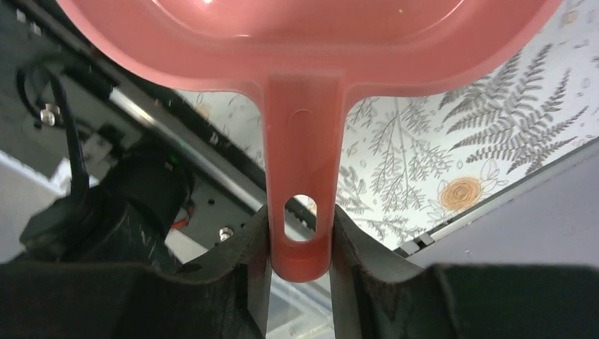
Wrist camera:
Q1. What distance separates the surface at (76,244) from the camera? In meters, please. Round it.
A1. It's 0.15 m away.

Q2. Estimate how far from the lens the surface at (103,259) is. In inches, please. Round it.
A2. 6 in from the camera.

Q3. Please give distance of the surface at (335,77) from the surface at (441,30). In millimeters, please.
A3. Roughly 41 mm.

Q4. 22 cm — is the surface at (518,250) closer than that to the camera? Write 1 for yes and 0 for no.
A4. 0

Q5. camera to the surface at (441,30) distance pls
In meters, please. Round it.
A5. The depth is 0.10 m.

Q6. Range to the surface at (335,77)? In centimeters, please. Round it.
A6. 9 cm.

